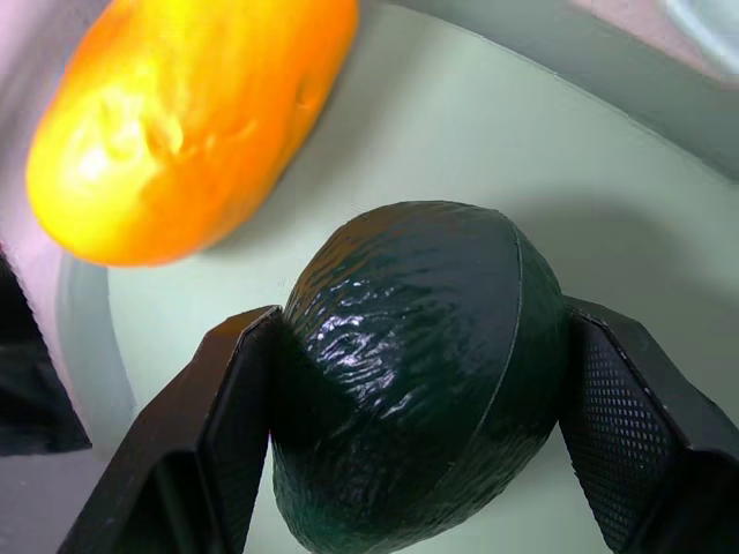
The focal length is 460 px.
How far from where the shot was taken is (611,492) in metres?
0.07

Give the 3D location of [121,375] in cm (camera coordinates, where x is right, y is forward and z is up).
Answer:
(-8.8, 16.5, -3.6)

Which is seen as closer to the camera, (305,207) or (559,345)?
(559,345)

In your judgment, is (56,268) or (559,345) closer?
(559,345)

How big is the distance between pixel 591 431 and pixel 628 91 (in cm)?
7.9

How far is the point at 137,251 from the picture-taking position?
12.2 centimetres

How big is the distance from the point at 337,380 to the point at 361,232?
2.7cm

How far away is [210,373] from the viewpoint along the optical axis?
0.07 meters

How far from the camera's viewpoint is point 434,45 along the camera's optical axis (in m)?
0.13

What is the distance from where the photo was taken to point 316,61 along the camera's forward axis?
0.387 ft

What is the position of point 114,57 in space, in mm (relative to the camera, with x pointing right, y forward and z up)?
(-58, 106, 52)

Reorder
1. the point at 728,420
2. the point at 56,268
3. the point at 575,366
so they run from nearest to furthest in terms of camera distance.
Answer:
1. the point at 728,420
2. the point at 575,366
3. the point at 56,268

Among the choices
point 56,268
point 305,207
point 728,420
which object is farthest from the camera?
point 56,268

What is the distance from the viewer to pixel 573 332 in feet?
0.27

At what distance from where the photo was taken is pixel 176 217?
0.12 metres

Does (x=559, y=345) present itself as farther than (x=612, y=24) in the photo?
No

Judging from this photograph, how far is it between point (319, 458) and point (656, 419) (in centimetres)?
4.9

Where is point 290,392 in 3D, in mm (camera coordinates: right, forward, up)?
(-12, 77, -20)

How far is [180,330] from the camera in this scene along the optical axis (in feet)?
0.51

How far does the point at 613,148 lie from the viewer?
10.6 centimetres

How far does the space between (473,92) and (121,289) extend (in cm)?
14.0

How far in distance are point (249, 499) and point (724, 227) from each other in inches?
4.26

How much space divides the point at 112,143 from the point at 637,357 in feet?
0.38
